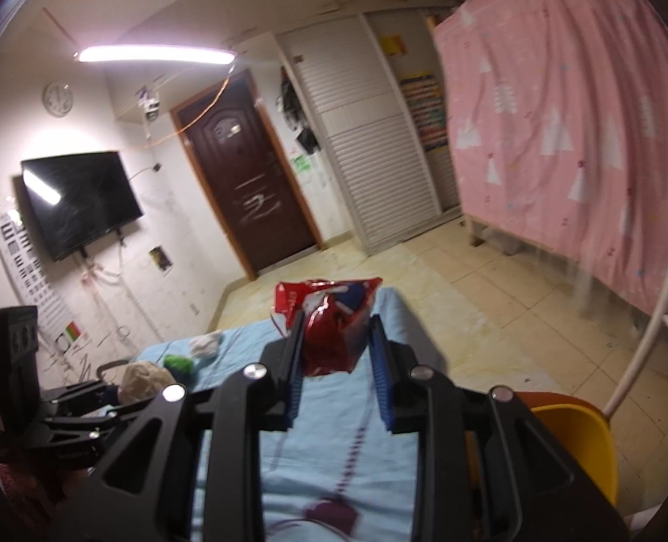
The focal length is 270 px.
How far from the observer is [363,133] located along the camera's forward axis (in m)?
1.855

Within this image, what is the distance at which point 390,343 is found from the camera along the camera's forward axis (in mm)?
99

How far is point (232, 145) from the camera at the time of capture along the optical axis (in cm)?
234.4

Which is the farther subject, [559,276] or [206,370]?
[559,276]

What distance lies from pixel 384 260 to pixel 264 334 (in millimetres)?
1770

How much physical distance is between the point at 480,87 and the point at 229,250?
8.576ft

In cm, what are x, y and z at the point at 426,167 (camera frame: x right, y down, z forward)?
(76.1, -84.6, 201.5)

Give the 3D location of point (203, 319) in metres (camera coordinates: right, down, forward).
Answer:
(-1.102, 0.416, 2.071)

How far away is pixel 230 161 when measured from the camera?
240.3cm

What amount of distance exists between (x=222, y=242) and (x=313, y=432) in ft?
8.842

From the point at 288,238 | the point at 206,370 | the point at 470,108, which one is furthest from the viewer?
the point at 288,238

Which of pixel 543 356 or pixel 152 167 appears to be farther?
pixel 152 167

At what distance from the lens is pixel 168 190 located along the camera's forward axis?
7.171 ft

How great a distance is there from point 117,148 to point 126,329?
1403 mm

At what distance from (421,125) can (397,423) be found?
234.5 centimetres

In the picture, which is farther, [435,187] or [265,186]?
[265,186]

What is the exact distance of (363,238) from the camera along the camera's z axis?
2.193 metres

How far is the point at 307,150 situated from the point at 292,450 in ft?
6.713

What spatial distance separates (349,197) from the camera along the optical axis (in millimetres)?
2039

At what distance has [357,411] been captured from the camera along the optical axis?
0.229 m

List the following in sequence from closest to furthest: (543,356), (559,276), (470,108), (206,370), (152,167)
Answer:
(206,370) → (543,356) → (559,276) → (470,108) → (152,167)

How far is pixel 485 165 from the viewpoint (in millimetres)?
1243

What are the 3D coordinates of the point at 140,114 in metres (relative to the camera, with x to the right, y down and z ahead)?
(-1.766, -1.388, 1.653)
